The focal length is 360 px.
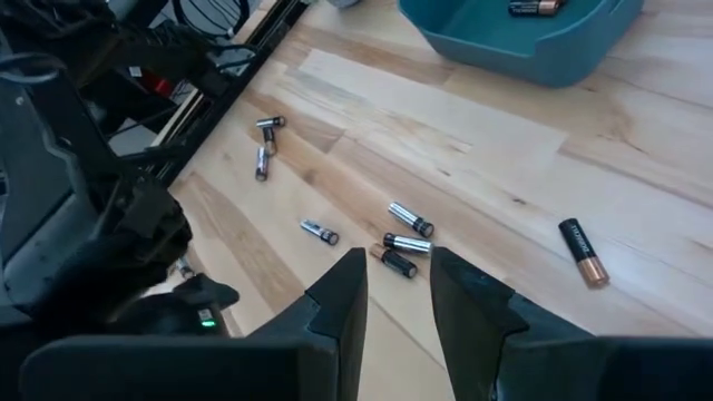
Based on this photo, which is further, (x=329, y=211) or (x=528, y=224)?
(x=329, y=211)

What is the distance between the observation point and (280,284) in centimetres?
41.2

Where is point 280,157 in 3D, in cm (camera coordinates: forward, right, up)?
(51.2, -11.5, 6.4)

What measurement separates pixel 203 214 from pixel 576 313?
1.642 feet

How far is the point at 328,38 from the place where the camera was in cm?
57.7

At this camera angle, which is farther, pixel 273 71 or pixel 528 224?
pixel 273 71

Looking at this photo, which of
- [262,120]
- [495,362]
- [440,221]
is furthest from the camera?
[262,120]

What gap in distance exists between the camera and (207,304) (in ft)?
0.598

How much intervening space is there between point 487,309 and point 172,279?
55.9 centimetres

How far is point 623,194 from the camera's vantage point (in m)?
0.269

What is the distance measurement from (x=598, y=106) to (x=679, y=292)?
15.9 centimetres

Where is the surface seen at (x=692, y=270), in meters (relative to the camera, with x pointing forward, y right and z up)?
(0.231, 0.213, -0.043)

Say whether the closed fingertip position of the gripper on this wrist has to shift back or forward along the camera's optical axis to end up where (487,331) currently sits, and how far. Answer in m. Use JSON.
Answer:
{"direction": "back", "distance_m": 0.045}

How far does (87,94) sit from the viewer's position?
83.5cm

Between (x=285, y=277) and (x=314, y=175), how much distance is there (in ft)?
0.432

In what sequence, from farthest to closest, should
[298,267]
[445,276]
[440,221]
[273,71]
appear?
[273,71], [298,267], [440,221], [445,276]

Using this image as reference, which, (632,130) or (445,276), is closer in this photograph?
(445,276)

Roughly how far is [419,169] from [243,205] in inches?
10.43

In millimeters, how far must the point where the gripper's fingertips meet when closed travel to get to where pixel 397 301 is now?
231

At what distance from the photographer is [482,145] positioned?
34.9 cm

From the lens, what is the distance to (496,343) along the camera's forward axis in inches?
2.41

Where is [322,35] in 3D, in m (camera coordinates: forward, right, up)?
(0.588, -0.064, 0.274)

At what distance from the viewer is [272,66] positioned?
24.96 inches

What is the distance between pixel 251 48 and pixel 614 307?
2.150 ft

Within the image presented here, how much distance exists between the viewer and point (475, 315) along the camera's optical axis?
7.0 cm

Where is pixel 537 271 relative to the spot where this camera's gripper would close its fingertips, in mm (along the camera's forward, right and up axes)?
(169, 125, -34)

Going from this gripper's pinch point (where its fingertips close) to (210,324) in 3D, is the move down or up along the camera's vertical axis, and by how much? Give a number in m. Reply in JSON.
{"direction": "down", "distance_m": 0.040}
